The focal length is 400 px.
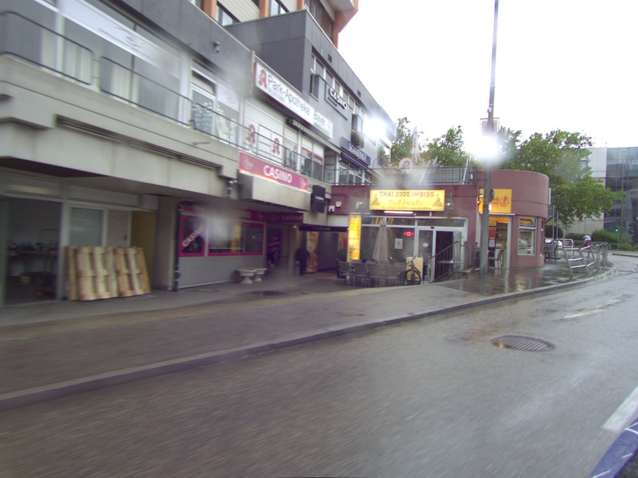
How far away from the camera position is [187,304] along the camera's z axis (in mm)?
9649

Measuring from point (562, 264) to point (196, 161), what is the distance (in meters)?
15.5

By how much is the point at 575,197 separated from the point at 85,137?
169 ft

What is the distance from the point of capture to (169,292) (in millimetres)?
11093

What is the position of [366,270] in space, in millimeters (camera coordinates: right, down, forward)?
(1747, 1122, 14546)

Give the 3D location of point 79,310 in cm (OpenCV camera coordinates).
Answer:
(-492, 141, 818)

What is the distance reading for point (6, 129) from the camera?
6.07m

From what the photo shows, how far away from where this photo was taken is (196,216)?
12206 mm

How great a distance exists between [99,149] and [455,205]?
1215cm

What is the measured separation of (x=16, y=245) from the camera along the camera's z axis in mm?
11518

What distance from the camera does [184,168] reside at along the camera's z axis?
931 centimetres

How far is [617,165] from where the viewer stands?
6279cm

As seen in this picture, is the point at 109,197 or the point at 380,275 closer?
the point at 109,197

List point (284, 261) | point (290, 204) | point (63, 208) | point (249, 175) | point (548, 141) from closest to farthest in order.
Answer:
point (63, 208) < point (249, 175) < point (290, 204) < point (284, 261) < point (548, 141)

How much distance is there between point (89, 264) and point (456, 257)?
33.4 feet

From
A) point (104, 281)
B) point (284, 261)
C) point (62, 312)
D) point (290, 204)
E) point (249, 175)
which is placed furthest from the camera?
point (284, 261)

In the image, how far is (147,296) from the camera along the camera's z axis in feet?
33.3

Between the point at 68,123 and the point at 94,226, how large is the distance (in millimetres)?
3592

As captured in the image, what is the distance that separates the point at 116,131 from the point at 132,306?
12.5 feet

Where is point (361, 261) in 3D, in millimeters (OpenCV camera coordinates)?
(1770, 913, 16325)

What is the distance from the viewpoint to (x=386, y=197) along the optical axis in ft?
53.3

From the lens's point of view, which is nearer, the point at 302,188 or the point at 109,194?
the point at 109,194
